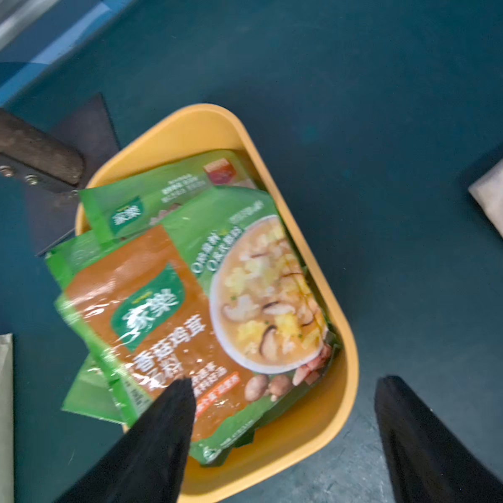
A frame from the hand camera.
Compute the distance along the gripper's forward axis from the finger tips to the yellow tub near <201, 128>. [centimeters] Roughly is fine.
About 19 cm along the axis.
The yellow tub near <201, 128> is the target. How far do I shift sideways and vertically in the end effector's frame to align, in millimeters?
Go 68 mm to the left and 57 mm up.
